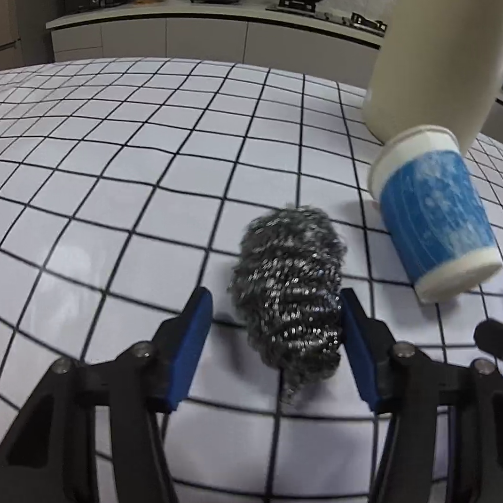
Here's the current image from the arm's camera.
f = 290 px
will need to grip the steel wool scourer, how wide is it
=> Roughly 4.2 cm.
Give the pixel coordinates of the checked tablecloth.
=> [68, 183]
